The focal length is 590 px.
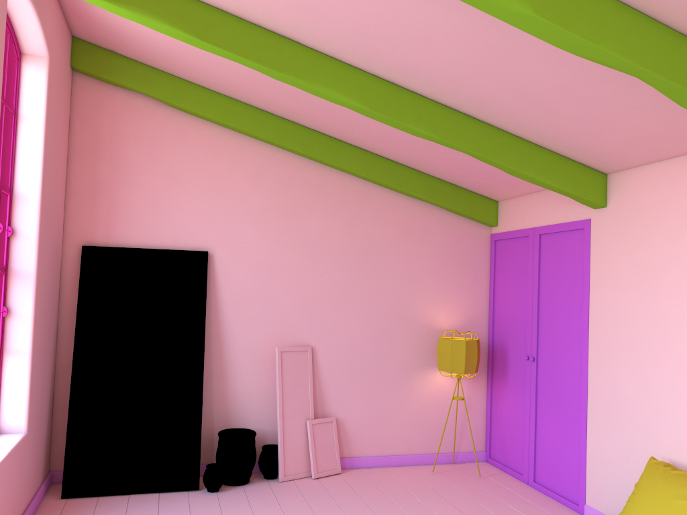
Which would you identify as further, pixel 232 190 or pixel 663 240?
pixel 232 190

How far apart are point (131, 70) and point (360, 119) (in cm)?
223

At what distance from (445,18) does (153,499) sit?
4.44 metres

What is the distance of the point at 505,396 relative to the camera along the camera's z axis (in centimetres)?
641

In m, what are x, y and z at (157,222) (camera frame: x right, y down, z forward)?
(-1.81, -0.41, 5.79)

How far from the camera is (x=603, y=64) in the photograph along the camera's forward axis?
2.99 meters

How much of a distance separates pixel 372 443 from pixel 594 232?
3112 millimetres

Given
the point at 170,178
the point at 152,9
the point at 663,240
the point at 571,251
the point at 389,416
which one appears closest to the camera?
the point at 152,9

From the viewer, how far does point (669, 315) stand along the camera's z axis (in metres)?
4.35

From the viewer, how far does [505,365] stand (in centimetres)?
644

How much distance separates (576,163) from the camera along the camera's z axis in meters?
4.96

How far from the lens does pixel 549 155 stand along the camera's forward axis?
4886 millimetres

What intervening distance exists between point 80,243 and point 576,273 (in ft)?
15.1

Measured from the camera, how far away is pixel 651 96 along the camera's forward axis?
365 cm

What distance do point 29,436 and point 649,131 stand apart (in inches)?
199

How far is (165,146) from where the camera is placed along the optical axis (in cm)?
583

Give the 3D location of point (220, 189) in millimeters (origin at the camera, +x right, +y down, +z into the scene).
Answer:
(-1236, -753, 5972)

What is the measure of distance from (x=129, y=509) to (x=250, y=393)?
1550 mm

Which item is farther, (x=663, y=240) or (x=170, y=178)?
(x=170, y=178)

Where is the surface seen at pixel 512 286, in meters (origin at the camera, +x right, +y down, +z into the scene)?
(1.81, 0.24, 6.39)

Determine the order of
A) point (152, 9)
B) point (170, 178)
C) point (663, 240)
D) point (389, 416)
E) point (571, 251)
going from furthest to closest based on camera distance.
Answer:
point (389, 416)
point (170, 178)
point (571, 251)
point (663, 240)
point (152, 9)

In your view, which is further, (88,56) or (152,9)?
(88,56)

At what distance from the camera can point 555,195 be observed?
5709 mm
